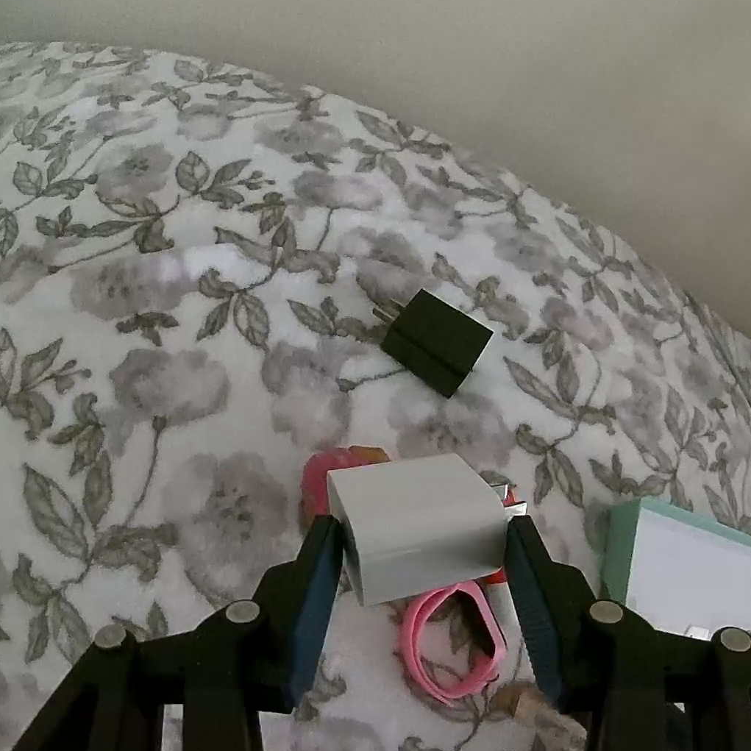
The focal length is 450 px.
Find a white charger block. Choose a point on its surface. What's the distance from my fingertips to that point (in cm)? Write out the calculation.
Where the fingertips would meet: pixel (417, 529), depth ≈ 13.1 cm
White charger block: pixel (422, 522), depth ≈ 10.9 cm
Ahead = object depth - fingertip depth = 10.9 - 13.1 = -2.2 cm
Right of the fingertips ≈ 0.1 cm
Down from the fingertips ≈ -0.7 cm
Total distance = sqrt(ahead^2 + right^2 + down^2) = sqrt((-2.2)^2 + 0.1^2 + (-0.7)^2) = 2.3 cm
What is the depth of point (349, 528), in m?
0.108
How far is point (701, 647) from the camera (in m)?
0.067
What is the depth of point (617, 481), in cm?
29.5
